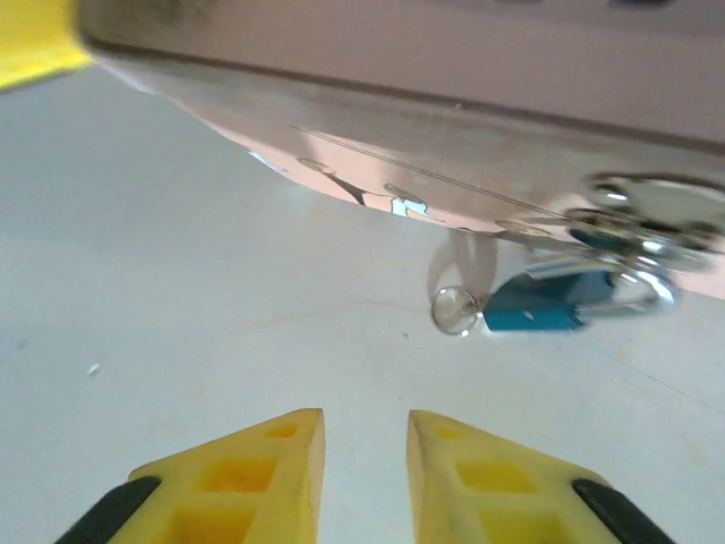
Operator: Left or right of the claw is the padlock at (544, 305)? Reply in plain English.
Robot: With respect to the fingers, the padlock at (544, 305) is located on the right.
Operator: How far above or below the gripper's pointing line does the padlock at (544, 305) sit in the in-hand camera? Reply in plain English.
Robot: The TCP, moving up or down in the tool frame to center on the padlock at (544, 305), needs to go 0.016 meters up.
Operator: If we only count the gripper's forward direction, how far is the padlock at (544, 305) from the fingertips? Reply in plain English.
Robot: Measured along the approach axis, the fingertips are short of the padlock at (544, 305) by 0.026 meters.
